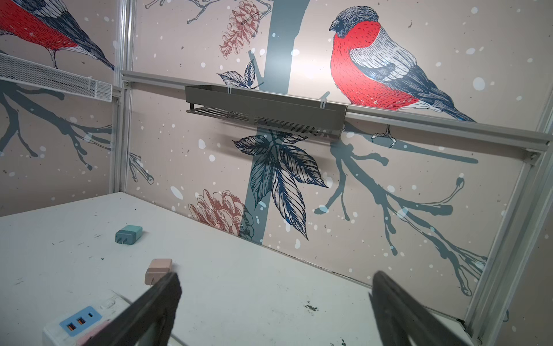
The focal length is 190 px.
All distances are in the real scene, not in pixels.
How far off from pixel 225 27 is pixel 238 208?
1.816ft

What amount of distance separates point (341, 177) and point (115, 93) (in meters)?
0.836

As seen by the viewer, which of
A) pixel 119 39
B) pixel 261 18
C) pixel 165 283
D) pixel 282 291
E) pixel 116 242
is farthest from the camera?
pixel 119 39

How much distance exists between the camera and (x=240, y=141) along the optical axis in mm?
645

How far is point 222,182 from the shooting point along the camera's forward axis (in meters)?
0.675

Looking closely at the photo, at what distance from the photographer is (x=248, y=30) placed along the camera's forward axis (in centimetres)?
60.3

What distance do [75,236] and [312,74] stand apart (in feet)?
2.381

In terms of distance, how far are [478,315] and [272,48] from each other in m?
0.837

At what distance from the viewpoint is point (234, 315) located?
1.176 feet

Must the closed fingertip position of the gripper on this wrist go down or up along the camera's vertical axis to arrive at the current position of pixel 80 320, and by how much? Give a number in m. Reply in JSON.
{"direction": "down", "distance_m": 0.148}

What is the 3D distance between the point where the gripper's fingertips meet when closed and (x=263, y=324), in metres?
0.337

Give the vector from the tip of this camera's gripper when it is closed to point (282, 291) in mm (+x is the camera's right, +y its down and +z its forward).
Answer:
(15, 206, 341)

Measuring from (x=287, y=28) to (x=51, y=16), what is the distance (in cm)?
66.4

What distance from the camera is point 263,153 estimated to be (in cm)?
62.5

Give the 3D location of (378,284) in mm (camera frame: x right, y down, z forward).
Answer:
(47, 49, 88)

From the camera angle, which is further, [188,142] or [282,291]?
[188,142]

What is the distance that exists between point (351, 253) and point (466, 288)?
0.882 feet

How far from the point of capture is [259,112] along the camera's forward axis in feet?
1.430

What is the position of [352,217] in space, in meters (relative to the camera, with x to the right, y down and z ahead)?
(0.218, 0.128, 0.554)

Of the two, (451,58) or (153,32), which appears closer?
(451,58)

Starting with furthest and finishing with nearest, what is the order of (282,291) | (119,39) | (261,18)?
(119,39) → (261,18) → (282,291)

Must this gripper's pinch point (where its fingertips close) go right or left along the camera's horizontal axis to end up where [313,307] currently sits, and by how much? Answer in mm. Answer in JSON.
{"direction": "right", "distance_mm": 82}

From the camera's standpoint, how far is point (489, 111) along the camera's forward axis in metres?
0.434

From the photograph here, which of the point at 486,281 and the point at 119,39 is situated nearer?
the point at 486,281

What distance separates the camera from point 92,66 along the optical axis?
0.649m

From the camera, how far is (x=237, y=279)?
0.444 meters

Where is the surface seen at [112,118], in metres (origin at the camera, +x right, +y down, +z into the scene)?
(-0.622, -0.181, 0.736)
